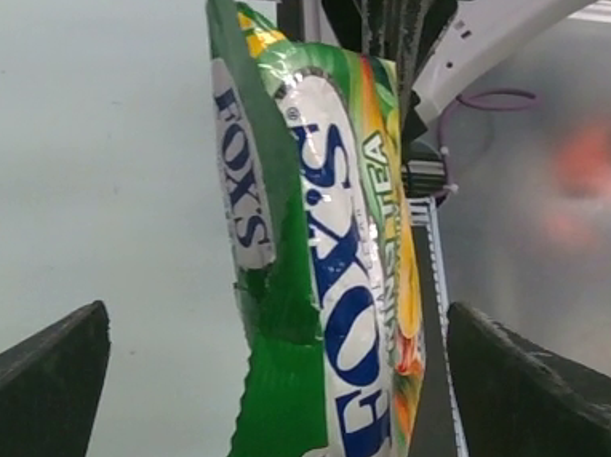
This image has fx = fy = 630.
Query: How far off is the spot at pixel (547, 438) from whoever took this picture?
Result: 0.095 metres
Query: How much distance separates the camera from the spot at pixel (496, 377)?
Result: 0.117 metres
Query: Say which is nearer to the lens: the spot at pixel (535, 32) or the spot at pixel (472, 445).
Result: the spot at pixel (472, 445)
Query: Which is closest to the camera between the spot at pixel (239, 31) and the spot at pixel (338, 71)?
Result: the spot at pixel (239, 31)
